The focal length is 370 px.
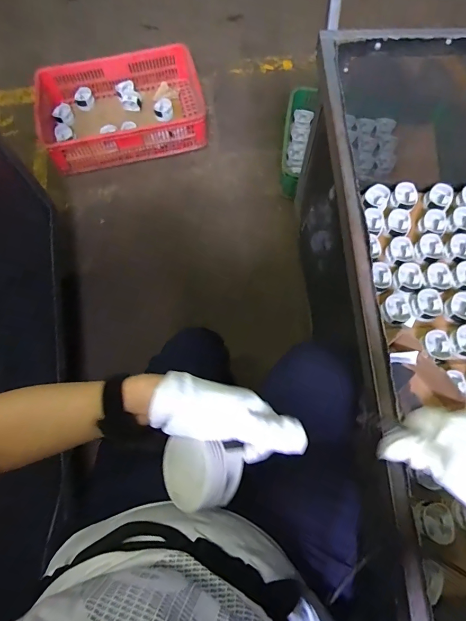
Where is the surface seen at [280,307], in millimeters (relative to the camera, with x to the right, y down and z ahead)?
(200, -12, 1525)

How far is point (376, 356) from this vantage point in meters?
0.49

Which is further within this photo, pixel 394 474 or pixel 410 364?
pixel 410 364

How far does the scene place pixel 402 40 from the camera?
0.71 meters

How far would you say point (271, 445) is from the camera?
341 millimetres

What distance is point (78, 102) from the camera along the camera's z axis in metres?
1.48

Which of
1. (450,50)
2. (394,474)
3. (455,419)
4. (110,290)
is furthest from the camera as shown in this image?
(110,290)

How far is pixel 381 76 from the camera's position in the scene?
4.474ft

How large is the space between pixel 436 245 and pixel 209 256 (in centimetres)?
72.6

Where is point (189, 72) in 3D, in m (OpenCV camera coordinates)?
(-0.179, -0.988, 1.516)

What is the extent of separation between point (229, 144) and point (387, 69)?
0.64m

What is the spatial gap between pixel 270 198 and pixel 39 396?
3.911 feet

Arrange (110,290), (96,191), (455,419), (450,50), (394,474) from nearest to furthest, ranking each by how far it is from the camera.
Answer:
(455,419) < (394,474) < (450,50) < (110,290) < (96,191)

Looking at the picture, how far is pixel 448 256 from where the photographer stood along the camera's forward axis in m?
1.00

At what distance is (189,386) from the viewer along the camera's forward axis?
34.4cm

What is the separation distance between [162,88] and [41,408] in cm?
149.8

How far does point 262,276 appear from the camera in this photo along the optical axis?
1.46 metres

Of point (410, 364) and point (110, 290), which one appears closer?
point (410, 364)

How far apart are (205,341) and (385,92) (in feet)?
4.03

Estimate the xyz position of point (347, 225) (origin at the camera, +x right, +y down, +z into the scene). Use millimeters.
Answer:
(180, -135, 575)

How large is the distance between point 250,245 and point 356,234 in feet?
2.82

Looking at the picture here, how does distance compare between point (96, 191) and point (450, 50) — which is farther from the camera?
point (96, 191)

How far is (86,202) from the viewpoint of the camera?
1337 millimetres
